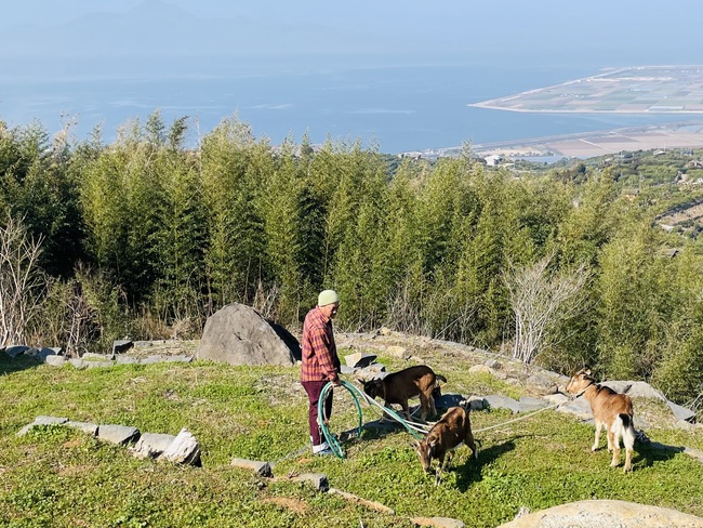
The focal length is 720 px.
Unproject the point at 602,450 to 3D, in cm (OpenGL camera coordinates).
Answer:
(323, -239, -892)

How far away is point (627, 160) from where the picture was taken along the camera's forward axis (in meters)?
70.7

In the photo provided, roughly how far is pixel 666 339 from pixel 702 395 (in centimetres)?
250

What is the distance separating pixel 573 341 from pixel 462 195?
522 cm

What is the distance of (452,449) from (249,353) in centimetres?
634

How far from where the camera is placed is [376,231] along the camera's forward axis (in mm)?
18960

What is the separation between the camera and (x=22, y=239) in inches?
636

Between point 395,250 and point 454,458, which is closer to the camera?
point 454,458

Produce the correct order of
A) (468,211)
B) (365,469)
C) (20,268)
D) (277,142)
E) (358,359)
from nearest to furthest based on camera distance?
(365,469) → (358,359) → (20,268) → (468,211) → (277,142)

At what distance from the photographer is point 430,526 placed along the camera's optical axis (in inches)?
249

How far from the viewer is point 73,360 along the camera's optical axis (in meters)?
13.8

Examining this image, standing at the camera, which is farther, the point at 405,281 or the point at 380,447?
the point at 405,281

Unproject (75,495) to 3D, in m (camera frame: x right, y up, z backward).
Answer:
(-2.46, -2.09, -6.75)

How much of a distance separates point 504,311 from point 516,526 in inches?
529

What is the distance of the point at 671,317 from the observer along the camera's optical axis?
1933 cm

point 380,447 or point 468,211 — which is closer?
point 380,447

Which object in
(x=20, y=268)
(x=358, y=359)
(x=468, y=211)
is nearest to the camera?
(x=358, y=359)

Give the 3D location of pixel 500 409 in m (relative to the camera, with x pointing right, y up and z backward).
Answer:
(2.28, -2.23, -10.81)

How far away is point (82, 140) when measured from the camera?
2411 cm

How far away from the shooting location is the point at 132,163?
19118mm

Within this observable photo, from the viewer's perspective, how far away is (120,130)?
80.0 feet

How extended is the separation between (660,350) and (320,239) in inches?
383

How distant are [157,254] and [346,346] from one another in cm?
600
